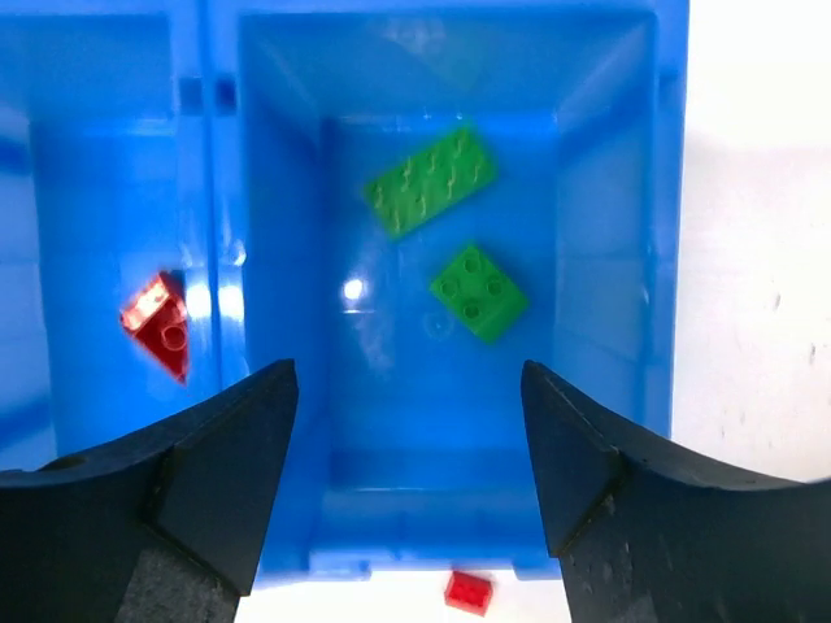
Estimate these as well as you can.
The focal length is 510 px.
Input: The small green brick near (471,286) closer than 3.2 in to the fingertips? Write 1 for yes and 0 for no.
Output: 0
